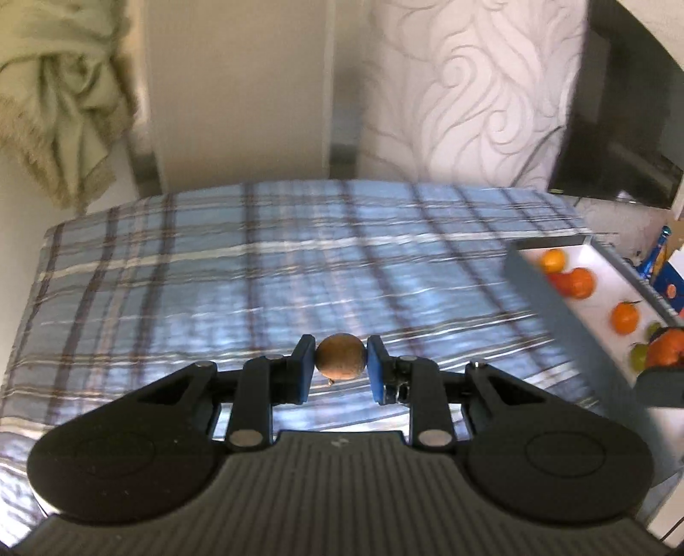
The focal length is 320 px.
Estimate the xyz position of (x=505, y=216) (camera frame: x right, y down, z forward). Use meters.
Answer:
(0.252, -0.081, 0.443)

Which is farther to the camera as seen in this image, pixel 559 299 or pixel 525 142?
pixel 525 142

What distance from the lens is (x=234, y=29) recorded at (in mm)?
348

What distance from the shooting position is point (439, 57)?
1.524 ft

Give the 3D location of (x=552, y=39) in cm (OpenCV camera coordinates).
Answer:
(45.8, -49.8, 44.0)

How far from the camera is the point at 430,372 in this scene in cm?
9.2

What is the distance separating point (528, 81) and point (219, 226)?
0.658 metres

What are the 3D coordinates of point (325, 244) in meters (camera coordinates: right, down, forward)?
(-0.018, -0.028, 0.357)

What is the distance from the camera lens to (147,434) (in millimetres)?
53

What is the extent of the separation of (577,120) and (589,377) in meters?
0.576

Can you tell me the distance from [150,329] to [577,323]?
0.378 meters

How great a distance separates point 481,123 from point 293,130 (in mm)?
381

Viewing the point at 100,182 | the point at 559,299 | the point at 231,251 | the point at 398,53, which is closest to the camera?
the point at 559,299

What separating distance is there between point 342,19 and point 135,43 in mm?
312

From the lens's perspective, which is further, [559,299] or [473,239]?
[473,239]

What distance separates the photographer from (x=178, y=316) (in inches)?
10.25

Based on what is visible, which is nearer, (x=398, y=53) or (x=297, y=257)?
(x=297, y=257)

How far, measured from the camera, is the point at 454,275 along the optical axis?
1.067 feet

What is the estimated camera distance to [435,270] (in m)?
0.330

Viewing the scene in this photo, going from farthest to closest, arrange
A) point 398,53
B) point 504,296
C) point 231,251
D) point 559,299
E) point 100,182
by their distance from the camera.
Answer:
point 398,53
point 100,182
point 231,251
point 504,296
point 559,299

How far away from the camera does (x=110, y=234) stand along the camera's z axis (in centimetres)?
33.0

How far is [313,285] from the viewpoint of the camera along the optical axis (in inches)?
11.91

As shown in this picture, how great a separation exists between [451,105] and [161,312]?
58.1 centimetres
